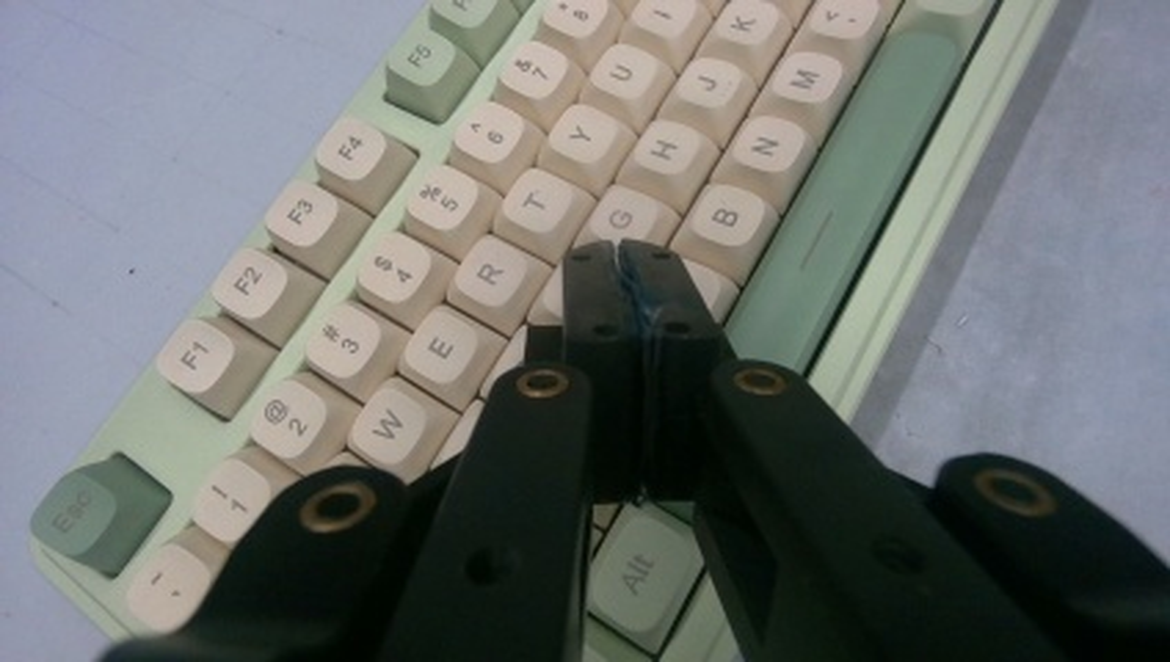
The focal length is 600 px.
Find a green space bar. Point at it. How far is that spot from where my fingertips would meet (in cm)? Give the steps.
Where the fingertips would meet: pixel (612, 305), depth ≈ 10.8 cm
Green space bar: pixel (790, 299), depth ≈ 11.6 cm
Forward = object depth - fingertip depth = 11.6 - 10.8 = 0.8 cm
Right of the fingertips ≈ 3.5 cm
Down from the fingertips ≈ -0.2 cm
Distance = sqrt(forward^2 + right^2 + down^2) = sqrt(0.8^2 + 3.5^2 + (-0.2)^2) = 3.6 cm
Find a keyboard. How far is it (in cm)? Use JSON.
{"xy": [749, 131], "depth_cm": 12.9}
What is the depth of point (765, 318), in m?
0.116
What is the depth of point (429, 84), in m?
0.142
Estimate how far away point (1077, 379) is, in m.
0.126
